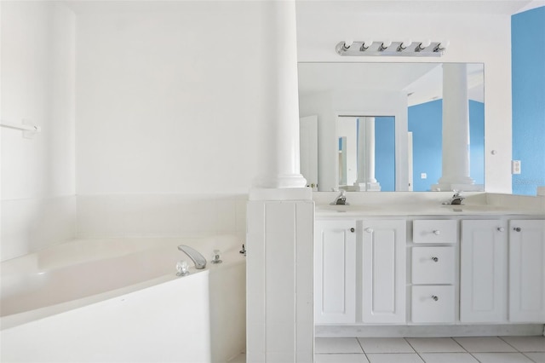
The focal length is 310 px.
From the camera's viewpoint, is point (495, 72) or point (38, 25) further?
point (495, 72)

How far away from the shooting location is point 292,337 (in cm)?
149

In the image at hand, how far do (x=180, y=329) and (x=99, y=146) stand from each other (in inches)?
66.5

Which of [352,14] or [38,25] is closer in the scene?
[38,25]

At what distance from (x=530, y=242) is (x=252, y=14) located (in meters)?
2.47

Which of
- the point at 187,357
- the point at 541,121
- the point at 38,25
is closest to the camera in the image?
the point at 187,357

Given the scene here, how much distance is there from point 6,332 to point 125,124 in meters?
1.78

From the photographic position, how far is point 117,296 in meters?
1.19

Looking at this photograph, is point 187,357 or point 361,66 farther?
point 361,66

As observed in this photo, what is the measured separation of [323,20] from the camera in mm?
2506

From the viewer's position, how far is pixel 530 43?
97.7 inches

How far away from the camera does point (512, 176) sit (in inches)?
98.2

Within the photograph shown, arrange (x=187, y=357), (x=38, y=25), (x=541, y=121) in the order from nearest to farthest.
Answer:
(x=187, y=357) → (x=38, y=25) → (x=541, y=121)

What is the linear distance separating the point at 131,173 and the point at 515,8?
3.28 m

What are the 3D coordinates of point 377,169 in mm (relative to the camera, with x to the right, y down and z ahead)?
(836, -91, 2451)

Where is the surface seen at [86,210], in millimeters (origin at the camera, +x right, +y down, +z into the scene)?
(-1457, 223, 2414)

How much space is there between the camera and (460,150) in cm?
247

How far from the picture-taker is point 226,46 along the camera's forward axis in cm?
245

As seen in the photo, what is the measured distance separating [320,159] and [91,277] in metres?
1.75

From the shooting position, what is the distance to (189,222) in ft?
7.94

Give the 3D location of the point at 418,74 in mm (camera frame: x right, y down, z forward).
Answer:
(1175, -860, 2480)

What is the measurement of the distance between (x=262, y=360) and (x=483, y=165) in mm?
2240

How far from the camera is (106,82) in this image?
2.42m
